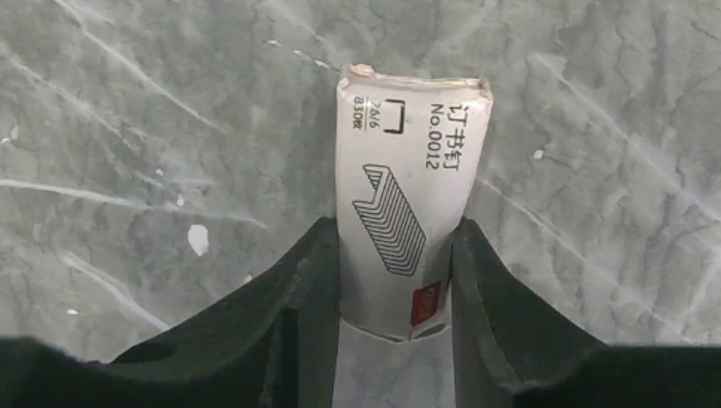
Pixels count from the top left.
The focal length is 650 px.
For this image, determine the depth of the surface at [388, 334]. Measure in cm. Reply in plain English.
The camera is 14.6cm from the surface at [388, 334].
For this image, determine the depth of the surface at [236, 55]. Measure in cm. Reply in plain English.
Roughly 14.0cm.
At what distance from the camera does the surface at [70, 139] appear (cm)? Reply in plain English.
The depth is 14.9cm.
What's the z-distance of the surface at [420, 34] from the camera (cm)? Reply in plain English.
Looks like 13.6cm.
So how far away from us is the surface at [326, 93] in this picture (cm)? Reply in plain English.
Close to 14.2cm.
